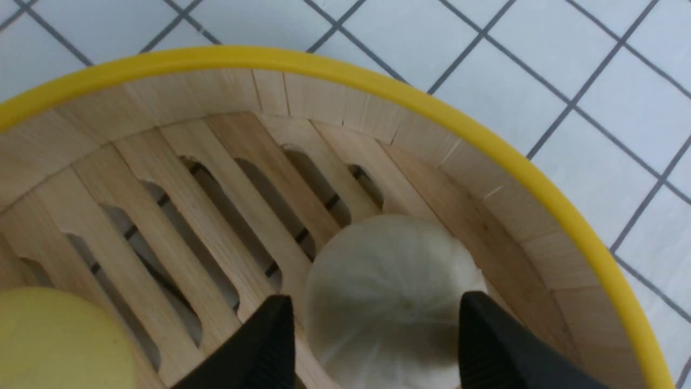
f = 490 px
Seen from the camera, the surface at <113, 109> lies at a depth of 16 cm.
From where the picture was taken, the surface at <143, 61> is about 15 cm away.
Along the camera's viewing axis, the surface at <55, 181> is 17 cm out.
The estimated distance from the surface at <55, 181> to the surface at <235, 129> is 6 cm.
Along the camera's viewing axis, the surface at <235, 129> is 18 cm out.
